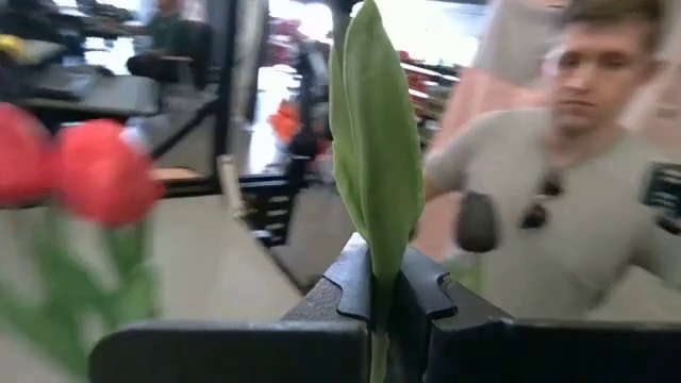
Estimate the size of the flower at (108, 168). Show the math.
Actual span ≈ 4.7 cm
Endpoints: (106, 121), (111, 226)
Span in pixels = √((111 − 106)² + (226 − 121)²) = 105 px
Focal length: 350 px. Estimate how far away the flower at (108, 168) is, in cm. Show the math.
Distance from the camera = focal length × actual span / span in pixels = 350 × 4.7 / 105 = 15.7 cm
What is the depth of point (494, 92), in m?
1.94
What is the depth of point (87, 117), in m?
1.03
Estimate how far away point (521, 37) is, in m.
1.80
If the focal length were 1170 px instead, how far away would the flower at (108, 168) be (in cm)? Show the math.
Distance from the camera = focal length × actual span / span in pixels = 1170 × 4.7 / 105 = 52.4 cm
